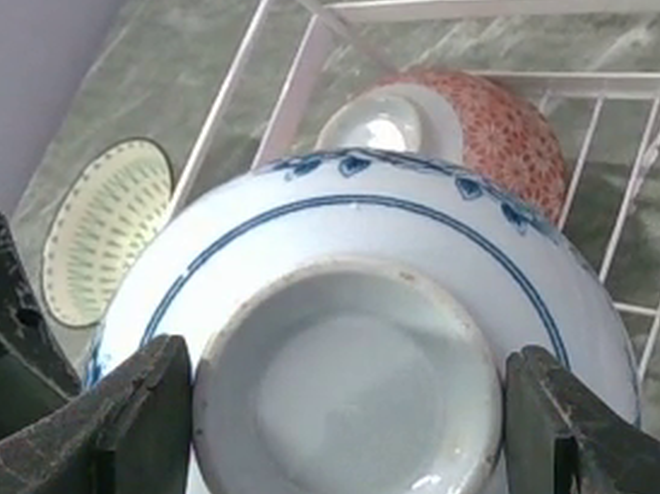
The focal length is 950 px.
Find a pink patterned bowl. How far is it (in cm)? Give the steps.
Location: (463, 119)
Edges: (355, 98), (563, 162)
Size in pixels = sqrt((563 - 355)**2 + (162 - 98)**2) = 218 px
Real size ~ 8.6 cm
Depth = focal length * real size / size in pixels = 950 * 8.6 / 218 = 37.5 cm
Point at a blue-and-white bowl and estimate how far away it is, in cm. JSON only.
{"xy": [352, 292], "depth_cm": 14.4}
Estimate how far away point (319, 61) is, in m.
0.408
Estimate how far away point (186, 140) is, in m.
0.631
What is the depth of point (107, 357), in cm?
16.7
